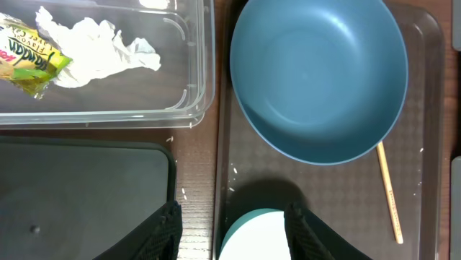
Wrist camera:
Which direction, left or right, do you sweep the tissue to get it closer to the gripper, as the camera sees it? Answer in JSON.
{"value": "right"}
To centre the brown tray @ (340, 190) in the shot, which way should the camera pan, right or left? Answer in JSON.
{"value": "right"}
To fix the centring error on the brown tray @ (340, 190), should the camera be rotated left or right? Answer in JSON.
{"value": "right"}
